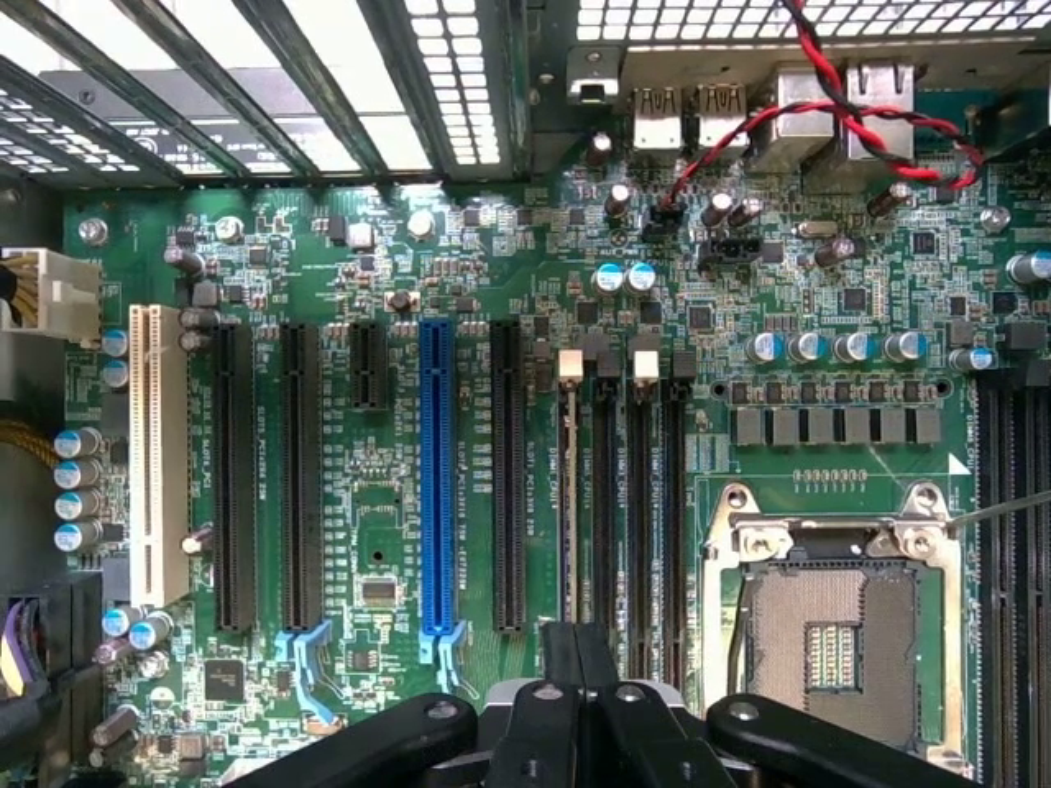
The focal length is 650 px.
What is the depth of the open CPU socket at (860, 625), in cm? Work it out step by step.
True size ≈ 7.6 cm
Opposite edges: (703, 625), (959, 625)
Size in pixels = 959 − 703 = 256 px
Distance = focal length × true size / size in pixels = 650 × 7.6 / 256 = 19.3 cm
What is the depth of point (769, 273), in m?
0.192
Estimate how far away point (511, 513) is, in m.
0.186
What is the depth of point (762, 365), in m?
0.192
